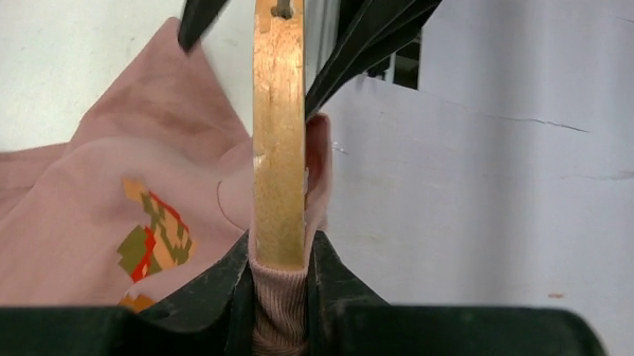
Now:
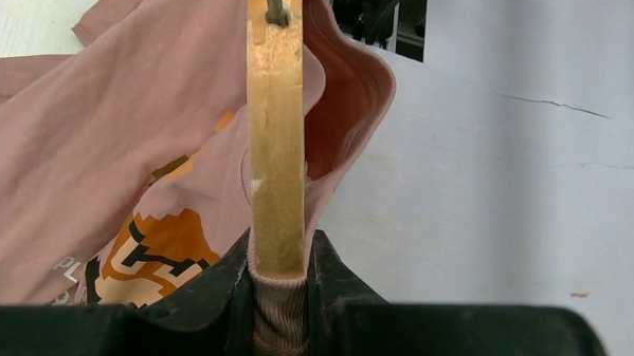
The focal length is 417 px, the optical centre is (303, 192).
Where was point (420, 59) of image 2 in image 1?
[415, 87]
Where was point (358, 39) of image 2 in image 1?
[359, 72]
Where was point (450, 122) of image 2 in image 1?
[441, 144]
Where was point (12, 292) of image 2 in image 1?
hidden
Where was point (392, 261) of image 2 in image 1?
[389, 272]
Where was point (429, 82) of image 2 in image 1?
[422, 108]
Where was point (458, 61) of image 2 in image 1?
[450, 87]
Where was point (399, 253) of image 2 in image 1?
[396, 264]
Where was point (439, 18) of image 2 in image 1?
[432, 47]
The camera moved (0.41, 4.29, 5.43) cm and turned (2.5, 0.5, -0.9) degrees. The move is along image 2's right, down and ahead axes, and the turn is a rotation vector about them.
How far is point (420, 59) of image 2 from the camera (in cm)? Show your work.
Match in image 1: (415, 87)
Lens distortion: small
Without the rotation = (415, 87) rotated by (-2.5, -0.5, 0.9) degrees = (411, 108)
Parallax in y = 108 - 59 = 49 px
Pixels from centre = 108 - 192 = -84 px
Depth = (focal length * move down - pixels from centre * move ahead) / parallax = (417 * 4.29 - (-84) * 5.43) / 49 = (1788.93 - (-456.12)) / 49 = 2245.05 / 49 = 45.8 cm
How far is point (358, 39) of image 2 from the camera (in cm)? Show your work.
Match in image 1: (359, 72)
Lens distortion: small
Without the rotation = (359, 72) rotated by (-2.5, -0.5, 0.9) degrees = (356, 92)
Parallax in y = 92 - 39 = 53 px
Pixels from centre = 92 - 192 = -100 px
Depth = (focal length * move down - pixels from centre * move ahead) / parallax = (417 * 4.29 - (-100) * 5.43) / 53 = (1788.93 - (-543)) / 53 = 2331.93 / 53 = 44.0 cm
